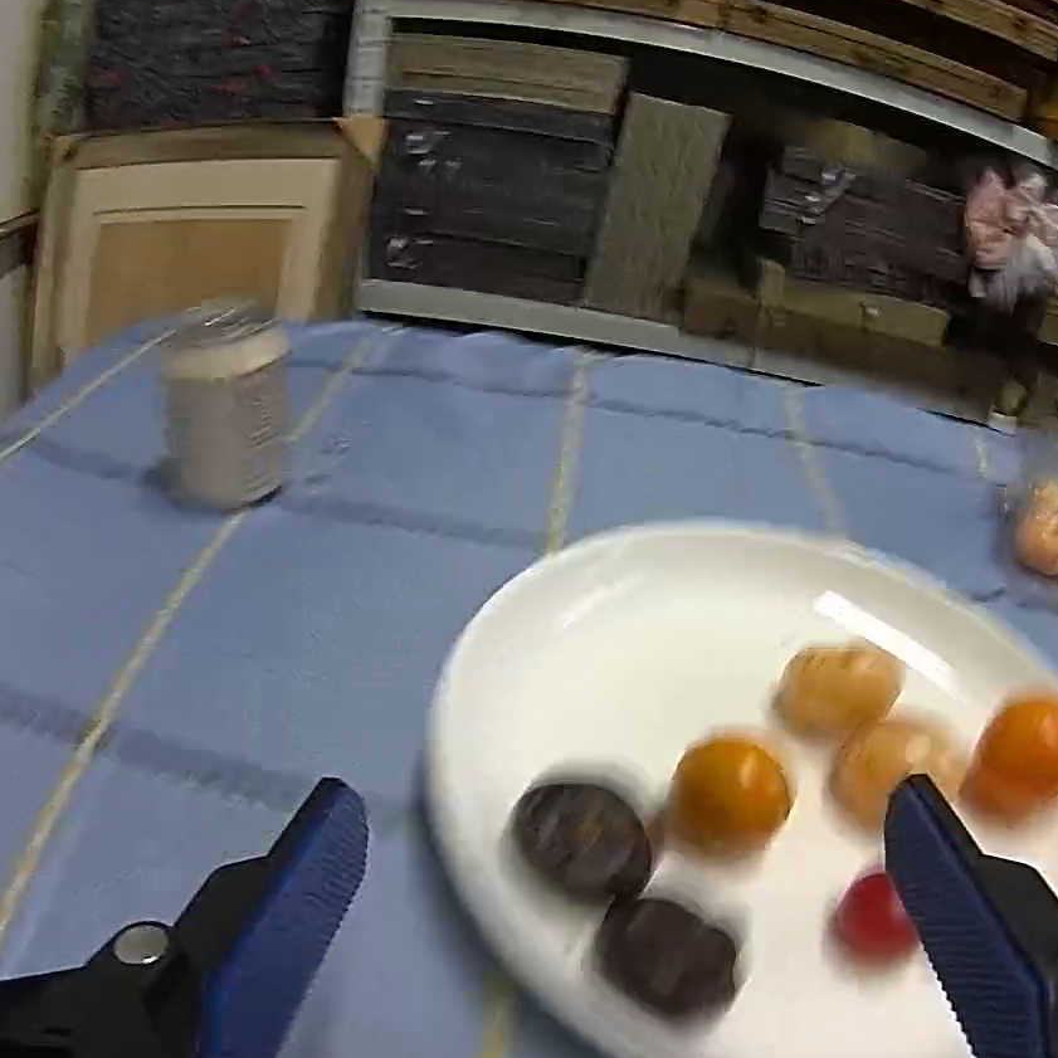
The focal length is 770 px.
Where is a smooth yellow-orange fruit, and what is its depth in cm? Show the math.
Pixel: (732, 793)
Edges: (675, 777), (788, 815)
Size in pixels = √((788 − 675)² + (815 − 777)²) = 119 px
True size ≈ 3.6 cm
Distance from the camera = focal length × true size / size in pixels = 770 × 3.6 / 119 = 23.3 cm
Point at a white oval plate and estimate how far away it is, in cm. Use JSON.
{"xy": [627, 645], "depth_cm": 30.3}
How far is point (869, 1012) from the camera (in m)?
0.20
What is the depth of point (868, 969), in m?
0.21
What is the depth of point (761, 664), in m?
0.32
